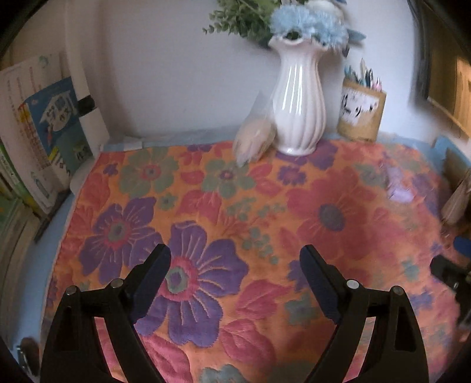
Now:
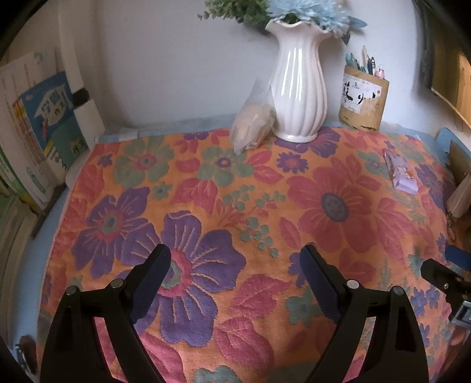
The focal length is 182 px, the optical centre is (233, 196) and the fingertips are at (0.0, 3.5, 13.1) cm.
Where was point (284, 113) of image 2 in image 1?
[284, 127]
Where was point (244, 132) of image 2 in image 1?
[246, 147]
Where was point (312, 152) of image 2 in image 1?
[310, 165]
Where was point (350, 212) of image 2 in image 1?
[346, 222]
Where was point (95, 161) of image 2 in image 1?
[100, 169]
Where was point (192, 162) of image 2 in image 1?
[197, 174]
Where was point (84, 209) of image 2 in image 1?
[90, 216]
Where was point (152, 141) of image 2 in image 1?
[156, 152]
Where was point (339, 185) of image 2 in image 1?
[336, 196]
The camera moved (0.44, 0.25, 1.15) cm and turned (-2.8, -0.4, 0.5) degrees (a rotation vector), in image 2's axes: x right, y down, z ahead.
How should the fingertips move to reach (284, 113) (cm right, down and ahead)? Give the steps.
Same point in image 1: (284, 127)
Lens distortion: too large to triangulate
Estimated depth ≈ 20.8 cm
Right of the camera ≈ 6.5 cm
Down from the camera ≈ -10.7 cm
From the fingertips = (right, down, depth) - fingertips = (6.5, -10.7, 20.8) - (0.0, 3.5, 13.1) = (6.5, -14.2, 7.7) cm
Between the fingers? no
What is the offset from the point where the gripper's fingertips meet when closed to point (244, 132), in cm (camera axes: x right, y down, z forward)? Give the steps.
Same point in image 1: (246, 147)
Lens distortion: small
Corrected for the turn = (246, 147) rotated by (2.8, 0.4, -0.5) degrees = (247, 137)
Shift in y = 137 - 132 = 5 px, too small to triangulate
Estimated depth ≈ 19.1 cm
Right of the camera ≈ 1.2 cm
Down from the camera ≈ -7.1 cm
From the fingertips = (right, down, depth) - fingertips = (1.2, -7.1, 19.1) - (0.0, 3.5, 13.1) = (1.2, -10.6, 6.0) cm
Between the fingers? no
